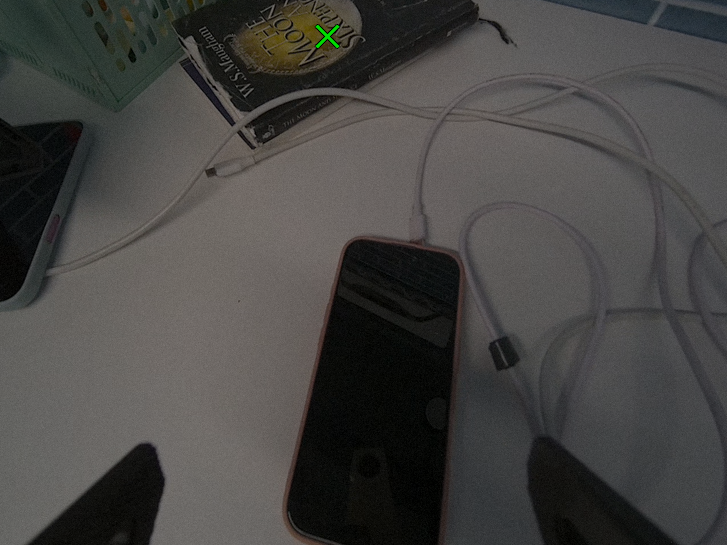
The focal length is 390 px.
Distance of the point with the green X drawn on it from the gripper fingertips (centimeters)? 30.2 cm
